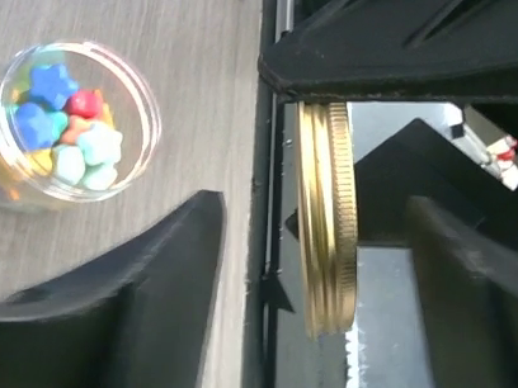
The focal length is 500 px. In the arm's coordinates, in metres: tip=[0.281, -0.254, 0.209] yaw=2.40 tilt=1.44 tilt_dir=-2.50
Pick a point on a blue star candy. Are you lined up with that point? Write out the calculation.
Blue star candy: pixel (51, 83)
Spot straight below the gripper: (313, 203)
Gap right in the picture ~ -0.021 m
Gap up in the picture ~ 0.089 m
Picture right, in the arm's axes = (cos(yaw), sin(yaw)) = (cos(2.40), sin(2.40)) = (-0.737, 0.675)
Picture up, in the arm's axes = (-sin(yaw), cos(yaw)) = (-0.675, -0.737)
Move = gap right * picture right + gap up * picture up = -0.021 * (-0.737, 0.675) + 0.089 * (-0.675, -0.737) = (-0.045, -0.080) m
Target = tip + move = (0.281, -0.254) + (-0.045, -0.080) = (0.236, -0.334) m
Length of the move = sqrt((-0.045)**2 + (-0.080)**2) = 0.092 m
Lined up (within 0.02 m)? 0.092 >= 0.02, so no
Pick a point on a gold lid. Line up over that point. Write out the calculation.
Gold lid: pixel (328, 203)
Spot straight below the gripper: (313, 203)
Gap right in the picture ~ -0.027 m (as if seen from straight overhead; perspective puts the point's pixel right of the landing spot)
Gap up in the picture ~ -0.014 m
Picture right, in the arm's axes = (cos(yaw), sin(yaw)) = (cos(2.40), sin(2.40)) = (-0.737, 0.675)
Picture up, in the arm's axes = (-sin(yaw), cos(yaw)) = (-0.675, -0.737)
Move = gap right * picture right + gap up * picture up = -0.027 * (-0.737, 0.675) + (-0.014) * (-0.675, -0.737) = (0.029, -0.008) m
Target = tip + move = (0.281, -0.254) + (0.029, -0.008) = (0.310, -0.262) m
Length of the move = sqrt(0.029**2 + (-0.008)**2) = 0.030 m
Already lined up (within 0.02 m)? 0.030 >= 0.02, so no
